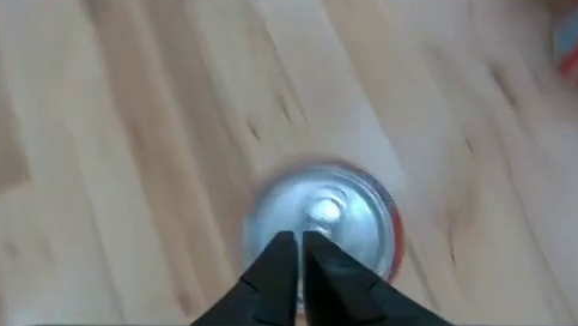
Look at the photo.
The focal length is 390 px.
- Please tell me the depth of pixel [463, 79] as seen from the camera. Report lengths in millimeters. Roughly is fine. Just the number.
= 268
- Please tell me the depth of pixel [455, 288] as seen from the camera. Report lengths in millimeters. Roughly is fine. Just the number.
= 243
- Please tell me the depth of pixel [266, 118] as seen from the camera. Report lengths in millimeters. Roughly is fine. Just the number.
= 280
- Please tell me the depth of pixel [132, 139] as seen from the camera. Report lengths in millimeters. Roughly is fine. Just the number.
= 292
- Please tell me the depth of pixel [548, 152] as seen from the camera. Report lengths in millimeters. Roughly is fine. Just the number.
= 252
